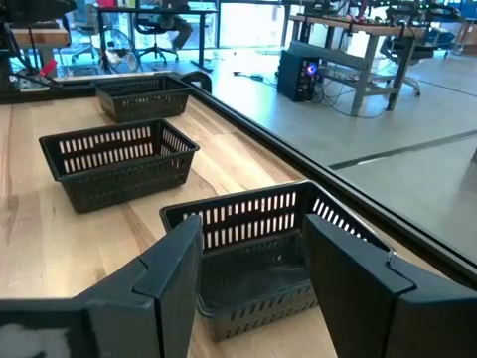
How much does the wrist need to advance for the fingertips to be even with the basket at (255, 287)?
The basket at (255, 287) is 12.5 centimeters ahead.

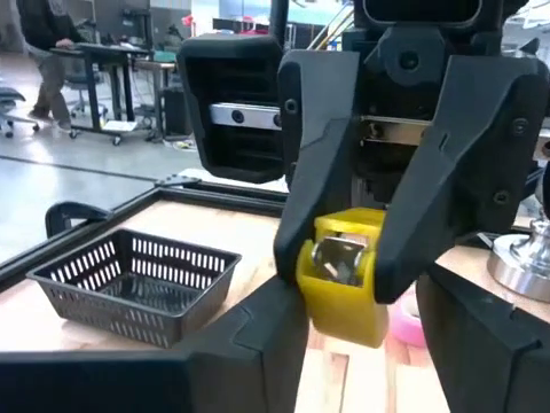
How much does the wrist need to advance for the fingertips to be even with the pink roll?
The pink roll is 21.2 centimeters ahead.

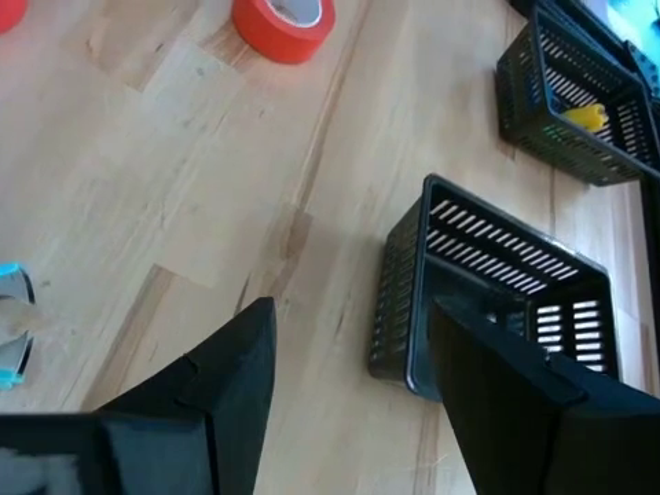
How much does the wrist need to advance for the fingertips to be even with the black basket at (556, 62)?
The black basket at (556, 62) is 34.6 centimeters ahead.

